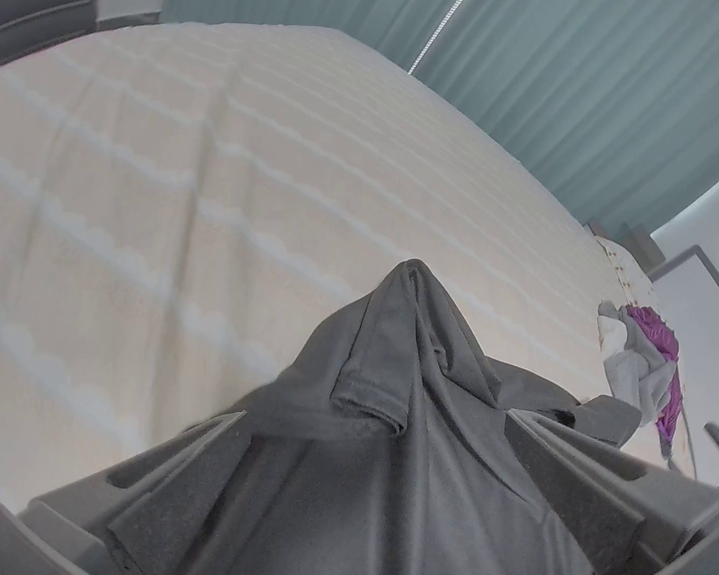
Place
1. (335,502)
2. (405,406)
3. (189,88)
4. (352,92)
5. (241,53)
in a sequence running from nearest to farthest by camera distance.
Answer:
(335,502) < (405,406) < (189,88) < (241,53) < (352,92)

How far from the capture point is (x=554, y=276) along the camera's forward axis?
0.462 metres

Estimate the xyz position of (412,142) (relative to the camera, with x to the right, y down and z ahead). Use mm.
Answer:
(90, -252, 444)

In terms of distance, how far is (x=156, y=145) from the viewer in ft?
0.617

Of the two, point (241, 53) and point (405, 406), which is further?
point (241, 53)

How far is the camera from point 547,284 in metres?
0.422

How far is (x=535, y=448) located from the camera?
68mm

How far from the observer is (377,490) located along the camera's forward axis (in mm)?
140

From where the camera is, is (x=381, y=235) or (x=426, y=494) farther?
(x=381, y=235)

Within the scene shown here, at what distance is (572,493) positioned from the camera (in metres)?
0.049

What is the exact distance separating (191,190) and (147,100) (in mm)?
149

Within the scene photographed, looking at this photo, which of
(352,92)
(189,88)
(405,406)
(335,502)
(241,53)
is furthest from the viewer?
(352,92)

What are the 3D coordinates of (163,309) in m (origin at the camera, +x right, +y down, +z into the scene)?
(-0.110, 0.012, 0.139)

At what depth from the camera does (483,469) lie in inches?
6.99

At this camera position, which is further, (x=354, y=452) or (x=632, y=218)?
(x=632, y=218)

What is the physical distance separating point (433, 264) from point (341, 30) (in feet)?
4.630

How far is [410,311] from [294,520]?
15.2 cm

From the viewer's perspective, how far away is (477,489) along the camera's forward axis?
0.167m

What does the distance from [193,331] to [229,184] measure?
124 millimetres

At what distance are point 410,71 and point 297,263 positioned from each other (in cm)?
136.6

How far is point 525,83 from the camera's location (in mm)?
957

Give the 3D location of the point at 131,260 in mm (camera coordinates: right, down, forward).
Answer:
(-137, -16, 141)

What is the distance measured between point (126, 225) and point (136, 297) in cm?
5.4
